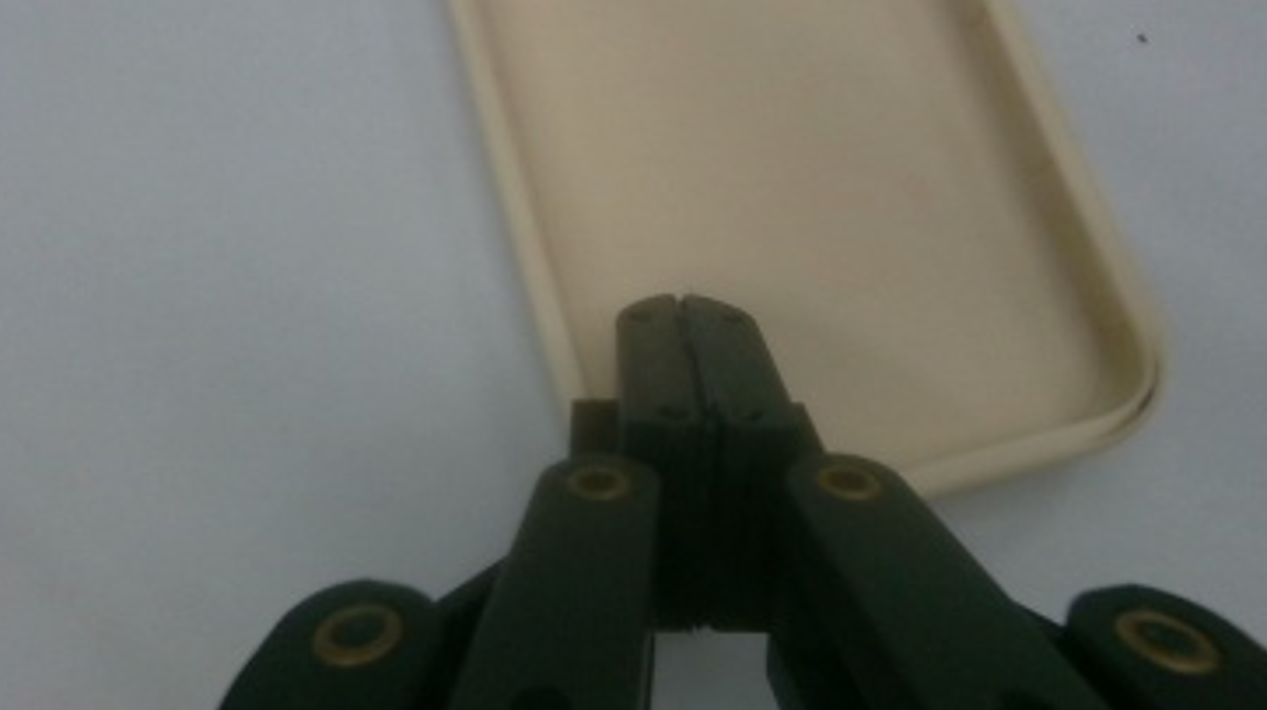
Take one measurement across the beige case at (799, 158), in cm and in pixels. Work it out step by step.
Actual span ≈ 9.0 cm
Edges: (515, 233), (1046, 93)
Span in pixels = √((1046 − 515)² + (233 − 93)²) = 549 px
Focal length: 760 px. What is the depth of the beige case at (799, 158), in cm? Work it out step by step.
Distance = focal length × actual span / span in pixels = 760 × 9.0 / 549 = 12.5 cm
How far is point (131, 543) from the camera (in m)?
0.114
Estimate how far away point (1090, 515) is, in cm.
11.0
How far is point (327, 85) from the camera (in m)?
0.130
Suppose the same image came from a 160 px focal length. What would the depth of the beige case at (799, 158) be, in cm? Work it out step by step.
Distance = focal length × actual span / span in pixels = 160 × 9.0 / 549 = 2.6 cm
